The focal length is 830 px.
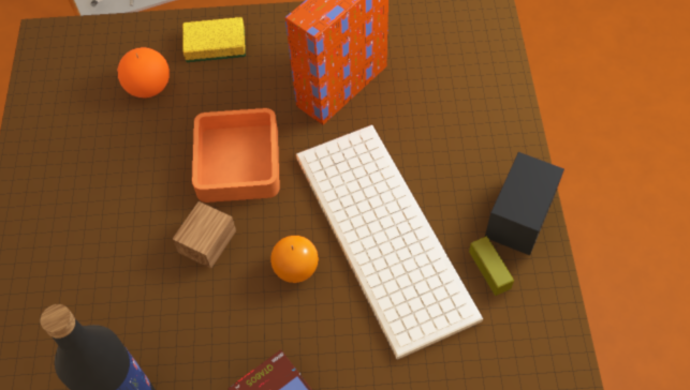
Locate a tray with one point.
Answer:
[235, 155]

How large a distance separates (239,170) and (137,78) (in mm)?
220

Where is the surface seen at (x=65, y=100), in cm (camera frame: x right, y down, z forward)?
(-45.8, -15.6, 136.7)

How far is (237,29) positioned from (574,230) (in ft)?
3.750

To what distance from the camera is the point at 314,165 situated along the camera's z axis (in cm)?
126.9

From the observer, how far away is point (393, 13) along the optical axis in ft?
4.738

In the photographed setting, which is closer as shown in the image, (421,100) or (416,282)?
(416,282)

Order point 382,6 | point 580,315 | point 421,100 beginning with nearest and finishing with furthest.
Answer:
point 580,315 → point 382,6 → point 421,100

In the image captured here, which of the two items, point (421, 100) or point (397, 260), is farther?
point (421, 100)

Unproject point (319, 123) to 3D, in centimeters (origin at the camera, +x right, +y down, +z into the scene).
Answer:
(-4.1, -11.4, 132.9)

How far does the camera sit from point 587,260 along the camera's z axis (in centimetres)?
210.7

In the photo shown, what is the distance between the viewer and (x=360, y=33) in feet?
4.071

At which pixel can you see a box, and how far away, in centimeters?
(524, 203), 115.9 centimeters

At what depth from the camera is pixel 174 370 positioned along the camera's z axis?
44.47 inches

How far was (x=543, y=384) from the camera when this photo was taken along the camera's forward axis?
43.53 inches

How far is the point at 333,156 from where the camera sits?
50.23 inches

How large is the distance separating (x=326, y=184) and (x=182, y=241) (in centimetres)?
22.9

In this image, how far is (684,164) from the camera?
7.361 ft

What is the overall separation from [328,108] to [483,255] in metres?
0.341

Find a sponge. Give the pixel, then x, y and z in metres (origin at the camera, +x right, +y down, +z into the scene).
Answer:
[214,40], at (-0.219, -0.259, 1.386)
